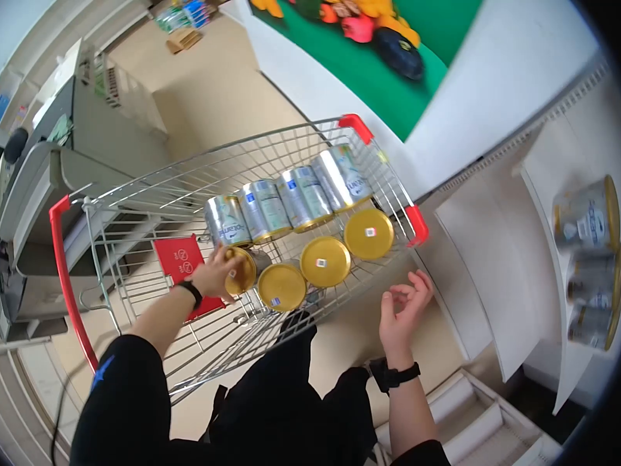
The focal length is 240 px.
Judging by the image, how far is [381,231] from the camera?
1.887 ft

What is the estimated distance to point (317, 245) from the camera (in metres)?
0.58

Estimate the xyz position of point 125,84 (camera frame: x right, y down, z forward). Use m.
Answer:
(-1.140, -0.942, 0.937)

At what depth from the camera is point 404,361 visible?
33.8 cm

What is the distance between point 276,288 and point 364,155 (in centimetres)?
42.4

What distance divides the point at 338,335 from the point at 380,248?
645 millimetres

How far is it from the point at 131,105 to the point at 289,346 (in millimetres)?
1481

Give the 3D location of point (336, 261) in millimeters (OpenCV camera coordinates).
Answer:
(65, 69, 581)

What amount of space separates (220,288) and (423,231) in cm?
48.4

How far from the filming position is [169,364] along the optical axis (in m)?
0.40

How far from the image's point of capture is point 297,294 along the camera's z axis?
0.58m

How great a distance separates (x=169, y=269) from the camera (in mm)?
513

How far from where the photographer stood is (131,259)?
1020mm

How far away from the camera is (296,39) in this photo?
0.64 metres

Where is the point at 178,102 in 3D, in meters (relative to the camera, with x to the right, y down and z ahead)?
(-0.969, -0.984, 1.386)

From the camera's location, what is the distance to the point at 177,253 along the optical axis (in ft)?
1.83
